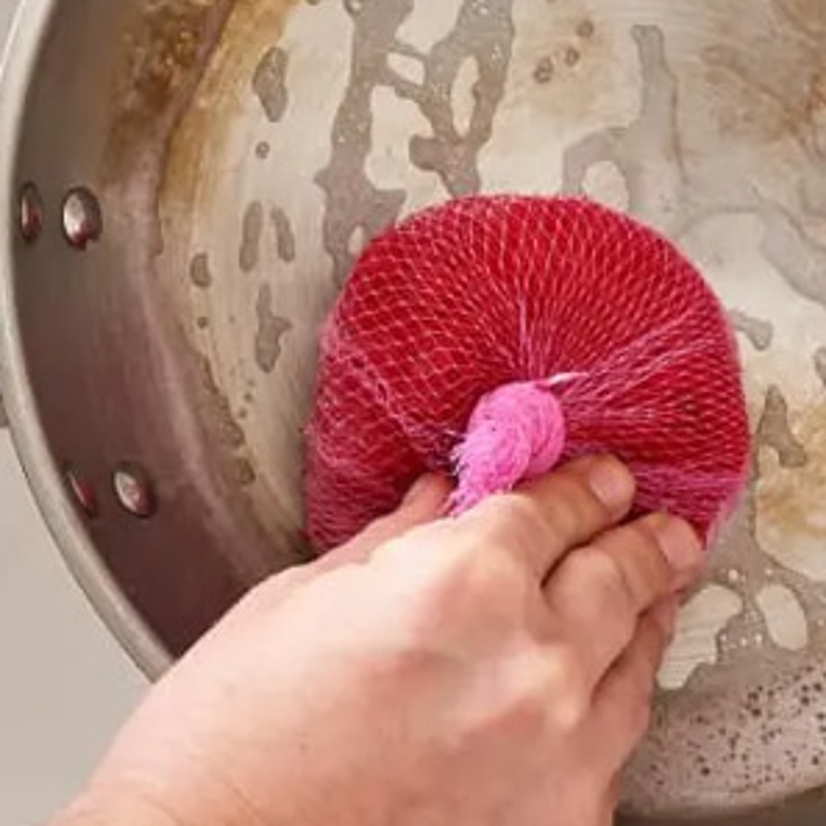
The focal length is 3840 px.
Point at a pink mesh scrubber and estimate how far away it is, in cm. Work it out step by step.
Position in the image: (521, 365)
Endpoints: (321, 371), (732, 354)
Size in pixels = sqrt((732 - 321)^2 + (371 - 354)^2) = 411 px
True size: about 8.5 cm
Distance = focal length * true size / size in pixels = 3840 * 8.5 / 411 = 79.4 cm
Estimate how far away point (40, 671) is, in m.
0.994
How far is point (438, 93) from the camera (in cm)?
85.1
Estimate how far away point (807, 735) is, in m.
0.809
